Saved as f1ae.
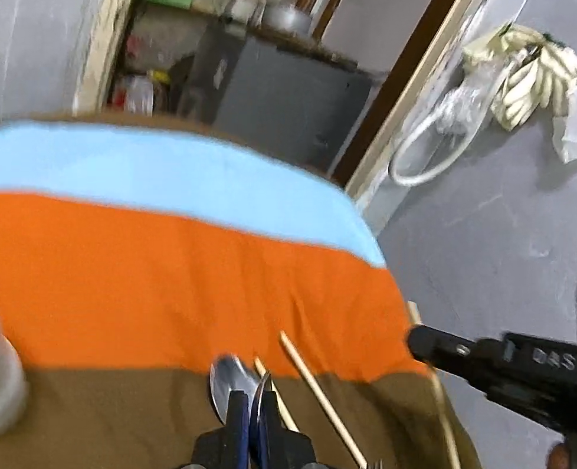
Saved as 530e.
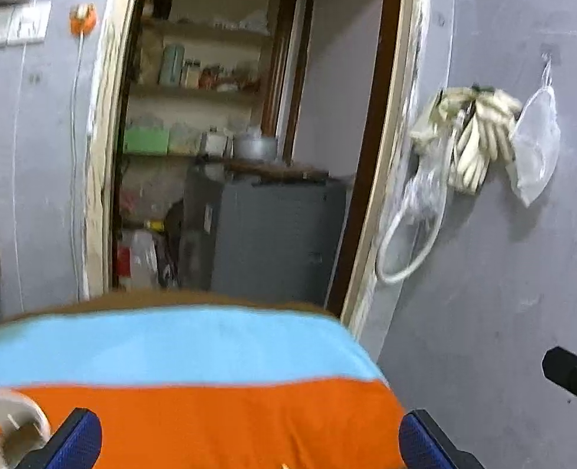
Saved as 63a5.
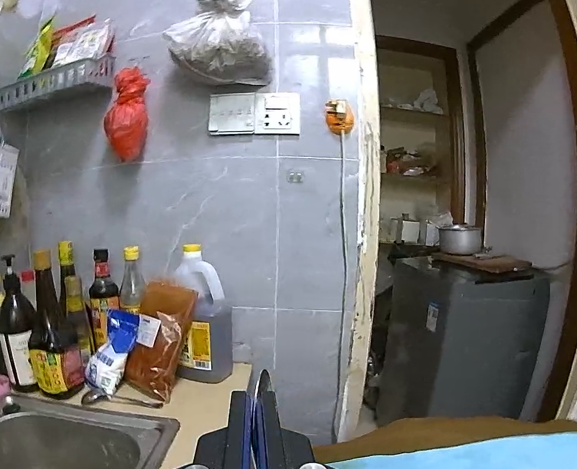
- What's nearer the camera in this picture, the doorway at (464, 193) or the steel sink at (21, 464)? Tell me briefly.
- The steel sink is in front.
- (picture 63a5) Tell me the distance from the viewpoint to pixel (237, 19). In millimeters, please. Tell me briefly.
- The camera is 591 millimeters from pixel (237, 19).
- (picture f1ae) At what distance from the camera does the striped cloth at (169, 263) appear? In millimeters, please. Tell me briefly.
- Roughly 259 millimeters from the viewpoint.
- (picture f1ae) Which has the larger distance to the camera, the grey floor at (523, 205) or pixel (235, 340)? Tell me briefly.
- Probably the grey floor at (523, 205).
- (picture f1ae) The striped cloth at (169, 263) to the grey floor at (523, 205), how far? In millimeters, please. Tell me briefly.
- Estimated: 733 millimeters.
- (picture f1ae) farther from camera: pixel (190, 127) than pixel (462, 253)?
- No
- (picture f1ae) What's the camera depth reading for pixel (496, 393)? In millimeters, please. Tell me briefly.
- Depth: 126 millimeters.
